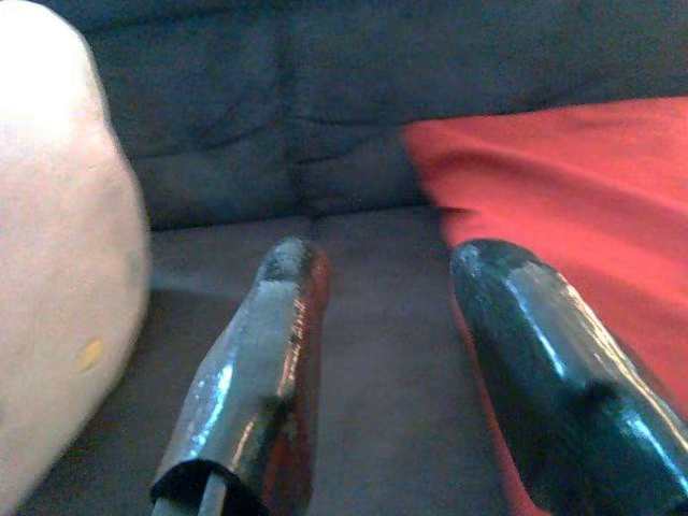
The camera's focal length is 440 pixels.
Figure out whether the spot at (x=572, y=120) or the spot at (x=364, y=468) is nearer the camera.
=> the spot at (x=364, y=468)
Which one's nearer, the spot at (x=546, y=196) or the spot at (x=487, y=52)?
=> the spot at (x=546, y=196)
How far from the camera would you say the spot at (x=406, y=155) is? Use centimeters.
=> 60 cm
